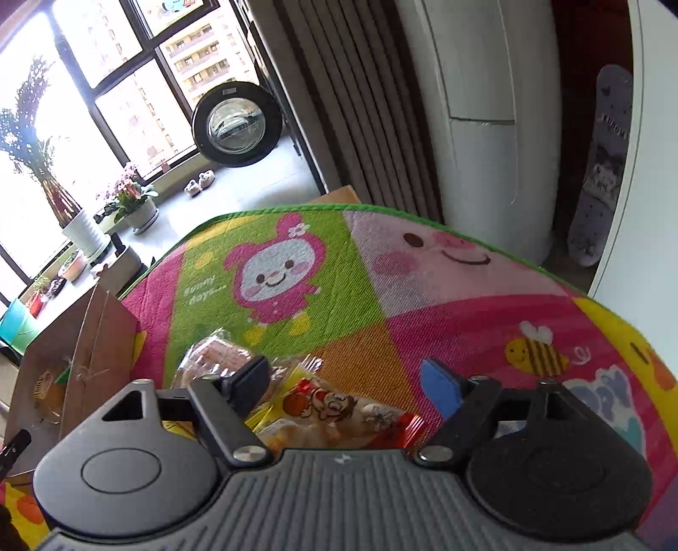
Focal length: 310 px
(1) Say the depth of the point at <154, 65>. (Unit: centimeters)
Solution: 164.1 centimeters or so.
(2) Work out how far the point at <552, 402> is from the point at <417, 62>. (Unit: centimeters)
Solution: Looks like 73.3 centimeters.
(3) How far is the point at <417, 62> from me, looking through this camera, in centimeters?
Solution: It's 56.6 centimeters away.
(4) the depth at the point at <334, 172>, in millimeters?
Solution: Roughly 790 millimeters.
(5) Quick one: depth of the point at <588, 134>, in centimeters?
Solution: I'd estimate 56.0 centimeters.
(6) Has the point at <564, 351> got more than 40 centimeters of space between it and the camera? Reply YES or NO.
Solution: NO
